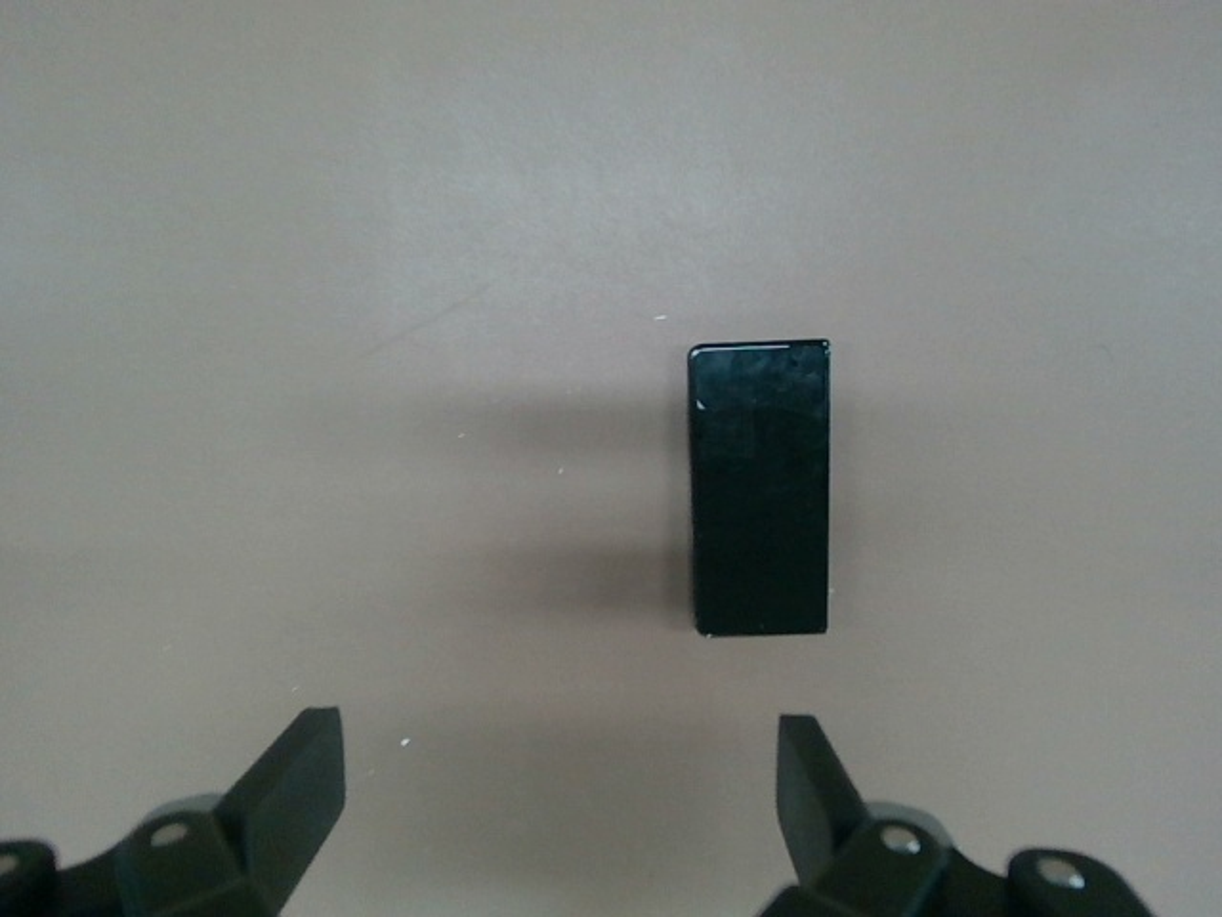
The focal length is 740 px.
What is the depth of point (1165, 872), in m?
0.441
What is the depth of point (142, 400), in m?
0.384
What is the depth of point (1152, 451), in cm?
38.9
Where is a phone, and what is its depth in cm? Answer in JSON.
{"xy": [757, 396], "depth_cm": 37.3}
